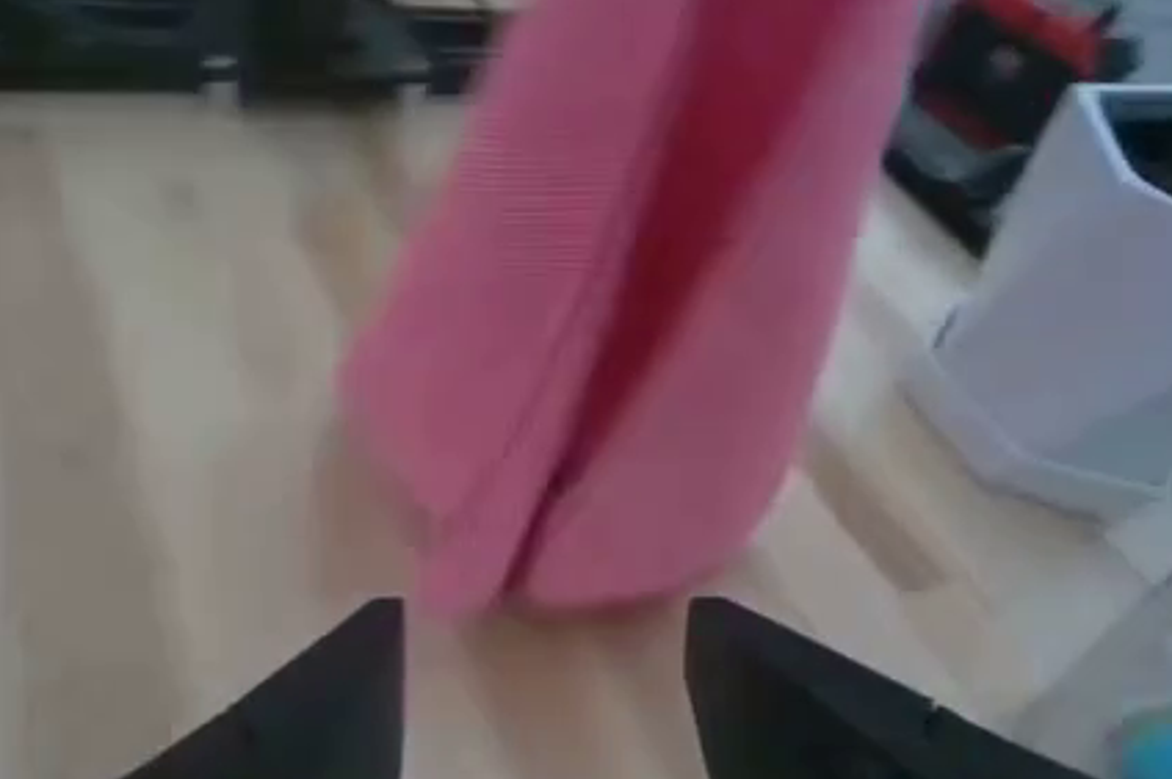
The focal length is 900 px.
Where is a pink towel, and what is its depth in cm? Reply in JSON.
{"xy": [579, 374], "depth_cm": 24.6}
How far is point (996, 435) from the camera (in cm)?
39.9
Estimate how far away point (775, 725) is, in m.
0.083
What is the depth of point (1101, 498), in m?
0.405
